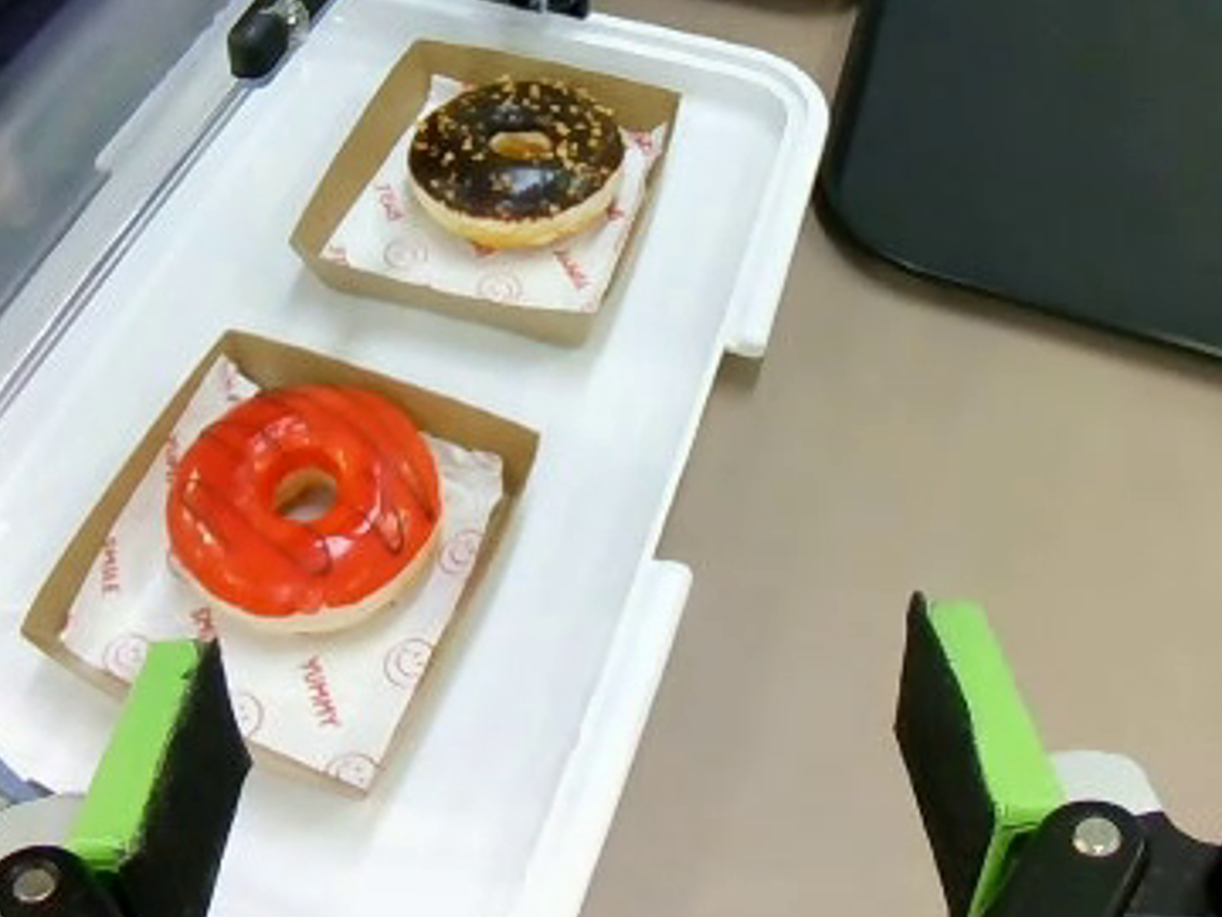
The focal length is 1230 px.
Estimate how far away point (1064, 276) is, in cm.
51.7
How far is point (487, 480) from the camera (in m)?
0.443
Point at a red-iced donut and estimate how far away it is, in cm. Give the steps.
Pixel: (280, 568)
Edge pixels: (168, 509), (439, 509)
Size in pixels = 439 - 168 = 271 px
Actual size ≈ 9.3 cm
Distance = focal length * actual size / size in pixels = 1230 * 9.3 / 271 = 42.2 cm
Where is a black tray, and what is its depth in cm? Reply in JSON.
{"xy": [1070, 127], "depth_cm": 58.1}
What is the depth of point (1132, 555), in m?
0.423
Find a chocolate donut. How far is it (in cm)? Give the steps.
Pixel: (521, 157)
Edge pixels: (409, 163), (622, 163)
Size in pixels = 622 - 409 = 213 px
Actual size ≈ 9.4 cm
Distance = focal length * actual size / size in pixels = 1230 * 9.4 / 213 = 54.3 cm
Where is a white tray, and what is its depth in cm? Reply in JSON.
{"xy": [398, 915], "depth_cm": 34.9}
